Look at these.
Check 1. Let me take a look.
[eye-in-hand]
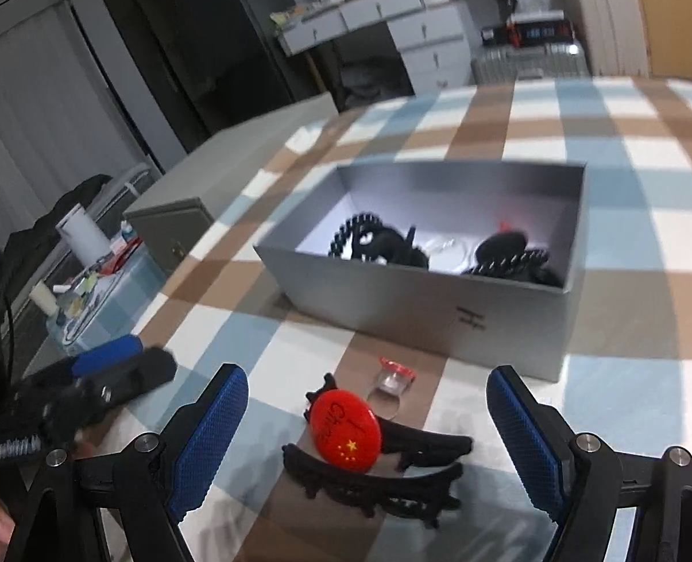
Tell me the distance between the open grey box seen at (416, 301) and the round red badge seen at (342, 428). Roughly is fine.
Best guess: 7 cm.
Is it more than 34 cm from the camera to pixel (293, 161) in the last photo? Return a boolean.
True
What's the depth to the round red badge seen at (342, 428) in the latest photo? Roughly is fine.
Looks like 15 cm.
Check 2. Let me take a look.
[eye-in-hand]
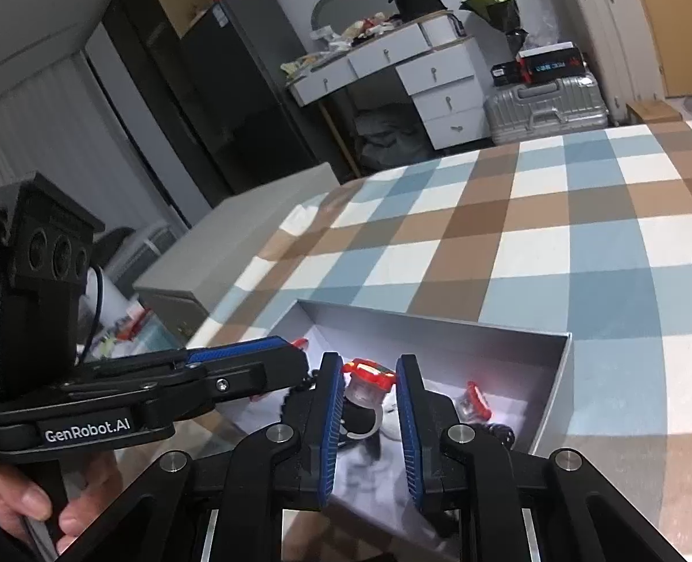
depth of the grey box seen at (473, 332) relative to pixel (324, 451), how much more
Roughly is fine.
8 cm behind.
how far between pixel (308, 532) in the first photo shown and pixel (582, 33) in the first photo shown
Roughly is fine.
Approximately 175 cm.
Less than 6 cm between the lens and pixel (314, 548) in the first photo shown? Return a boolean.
False
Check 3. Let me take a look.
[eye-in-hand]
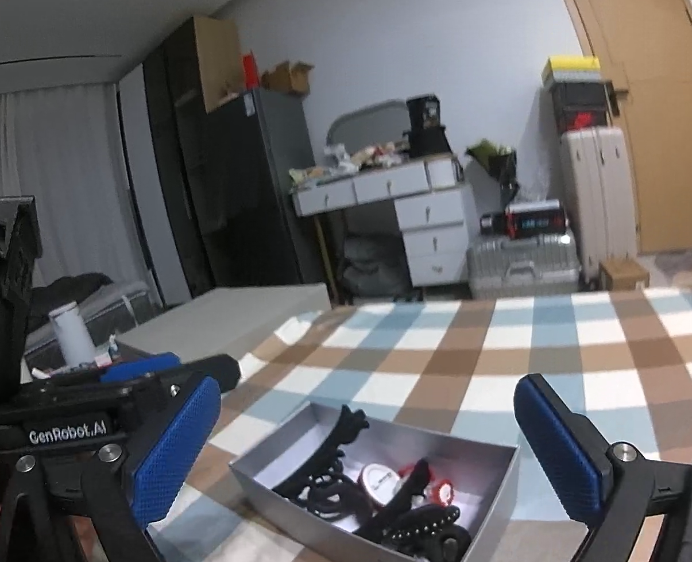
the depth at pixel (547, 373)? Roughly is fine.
Roughly 33 cm.
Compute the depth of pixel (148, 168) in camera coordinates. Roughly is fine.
Roughly 263 cm.
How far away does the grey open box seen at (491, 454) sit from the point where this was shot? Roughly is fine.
I'd estimate 19 cm.
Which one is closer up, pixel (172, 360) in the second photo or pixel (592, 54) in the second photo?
Should be pixel (172, 360) in the second photo.
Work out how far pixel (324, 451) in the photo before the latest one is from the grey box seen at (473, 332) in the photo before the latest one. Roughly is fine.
Roughly 10 cm.
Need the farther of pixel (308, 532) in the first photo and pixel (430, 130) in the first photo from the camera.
Pixel (430, 130) in the first photo, I'd say.
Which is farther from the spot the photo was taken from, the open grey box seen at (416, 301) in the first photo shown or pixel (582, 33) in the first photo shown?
Pixel (582, 33) in the first photo shown is further away.
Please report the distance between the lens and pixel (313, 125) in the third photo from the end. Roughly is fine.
I'd estimate 59 cm.
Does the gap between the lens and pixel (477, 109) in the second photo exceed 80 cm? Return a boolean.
True
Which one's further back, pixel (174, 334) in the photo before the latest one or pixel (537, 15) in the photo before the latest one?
It would be pixel (537, 15) in the photo before the latest one.
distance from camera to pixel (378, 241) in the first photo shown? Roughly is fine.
20 cm.
